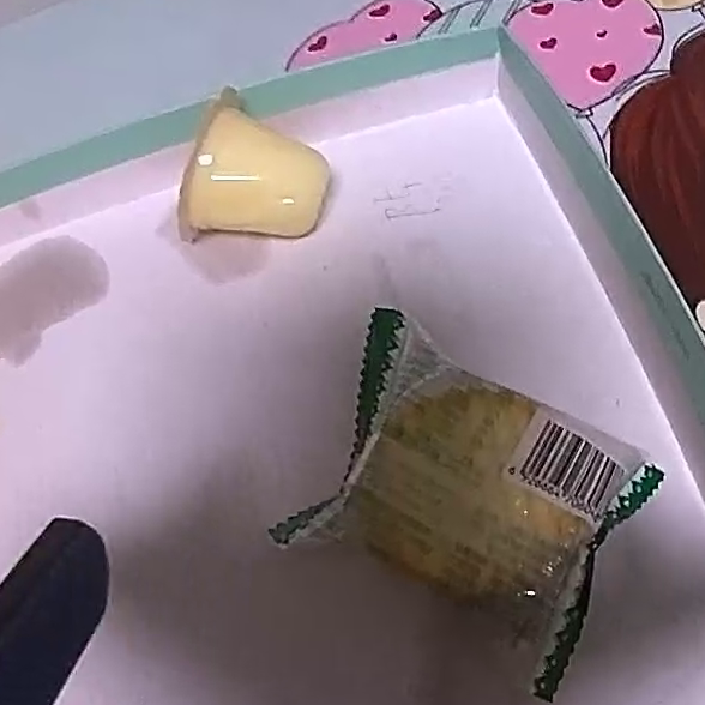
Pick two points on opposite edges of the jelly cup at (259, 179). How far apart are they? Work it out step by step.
Physical span ≈ 4.3 cm
Opposite edges: (190, 157), (328, 202)
Span in pixels = √((328 - 190)² + (202 - 157)²) = 145 px
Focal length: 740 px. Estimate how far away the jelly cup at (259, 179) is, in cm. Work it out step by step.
Depth = focal length × physical span / span in pixels = 740 × 4.3 / 145 = 21.9 cm
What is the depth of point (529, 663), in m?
0.157
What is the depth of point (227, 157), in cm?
20.2
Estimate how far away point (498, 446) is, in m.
0.164
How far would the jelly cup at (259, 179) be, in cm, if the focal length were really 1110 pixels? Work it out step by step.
Depth = focal length × physical span / span in pixels = 1110 × 4.3 / 145 = 32.9 cm
